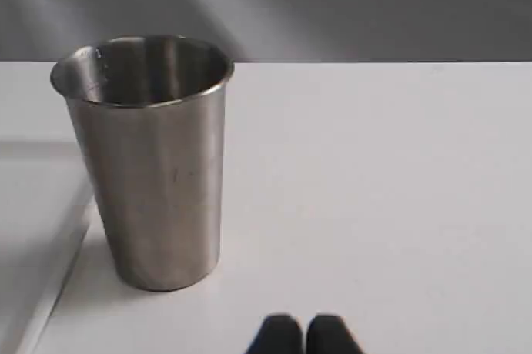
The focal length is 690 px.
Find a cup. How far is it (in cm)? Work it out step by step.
Position in the image: (140, 85)
Edges: (129, 37), (211, 271)
Size in the image = √((211 − 129)² + (271 − 37)²) = 248 px
Real size ≈ 13.5 cm
Distance from the camera = focal length × real size ÷ size in the image = 690 × 13.5 ÷ 248 = 37.6 cm
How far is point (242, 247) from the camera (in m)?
0.419
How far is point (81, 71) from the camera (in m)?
0.354
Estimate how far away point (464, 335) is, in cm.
36.2
